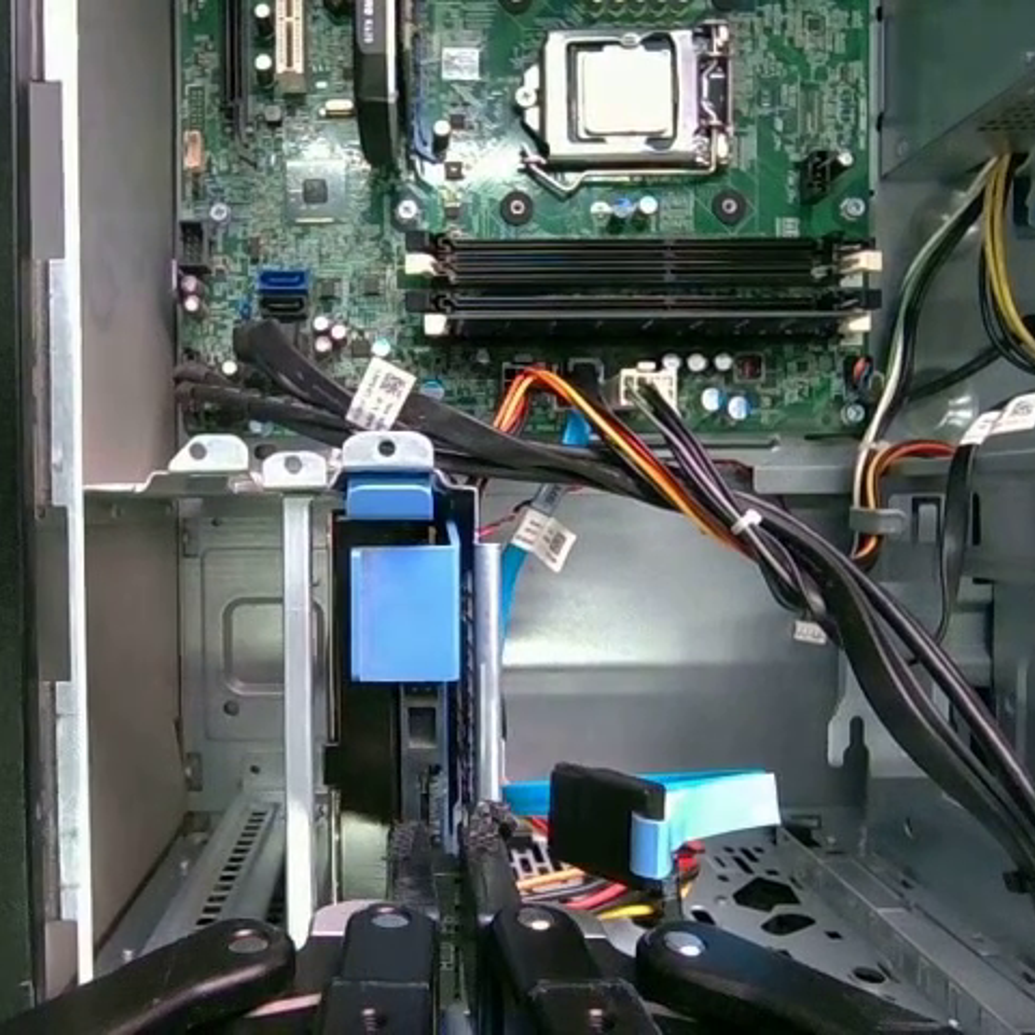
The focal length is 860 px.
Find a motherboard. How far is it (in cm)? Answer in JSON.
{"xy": [468, 192], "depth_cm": 30.0}
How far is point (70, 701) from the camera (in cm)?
15.5
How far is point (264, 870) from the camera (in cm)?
25.1
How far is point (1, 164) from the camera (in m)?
0.146
